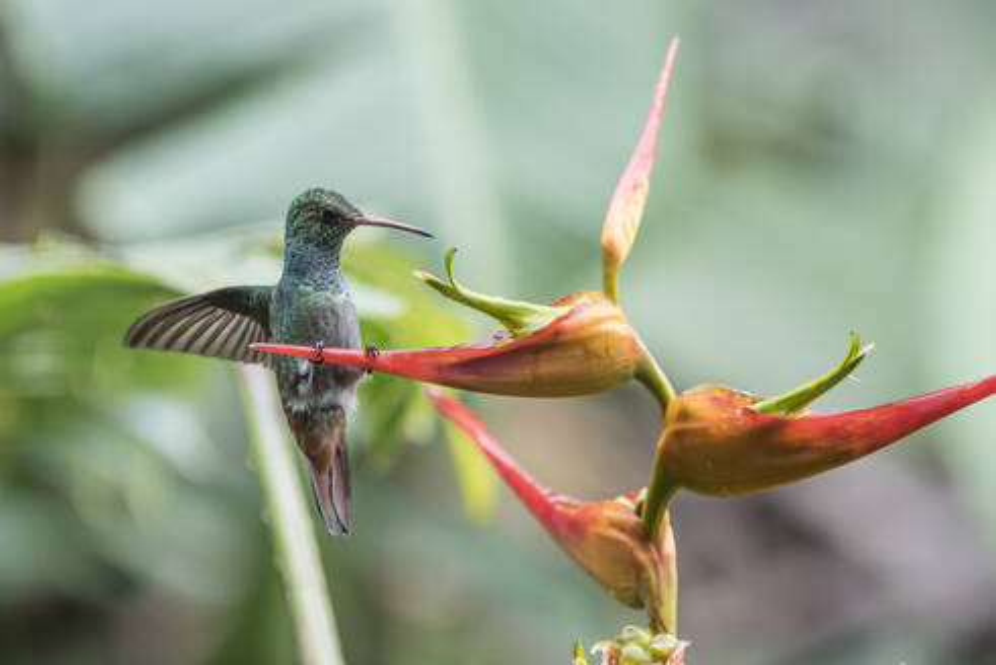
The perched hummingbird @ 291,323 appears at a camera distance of 49.9cm.
